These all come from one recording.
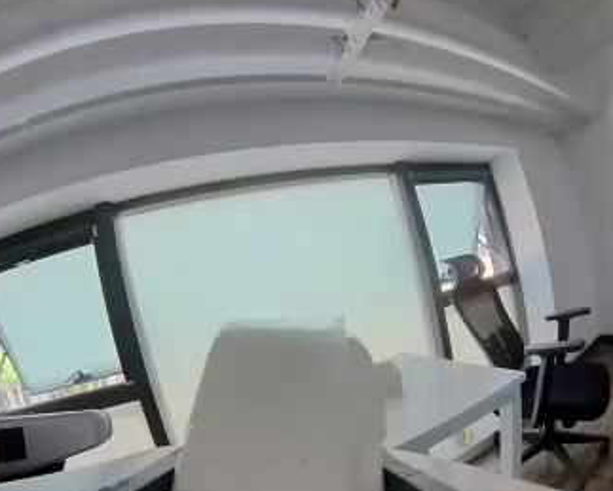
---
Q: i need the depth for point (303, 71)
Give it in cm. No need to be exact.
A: 112
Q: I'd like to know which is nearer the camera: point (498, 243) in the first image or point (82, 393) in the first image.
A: point (82, 393) in the first image
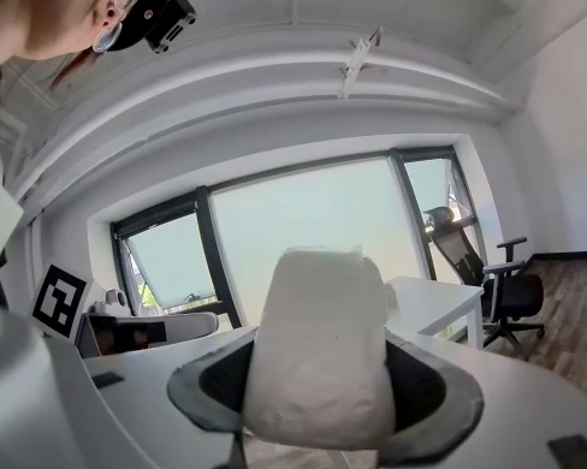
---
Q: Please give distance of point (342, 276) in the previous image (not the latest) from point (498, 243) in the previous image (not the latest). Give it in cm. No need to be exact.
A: 135
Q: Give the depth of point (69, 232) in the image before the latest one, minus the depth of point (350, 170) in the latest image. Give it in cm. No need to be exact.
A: -35
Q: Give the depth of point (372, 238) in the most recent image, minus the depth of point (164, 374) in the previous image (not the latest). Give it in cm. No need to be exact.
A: 25
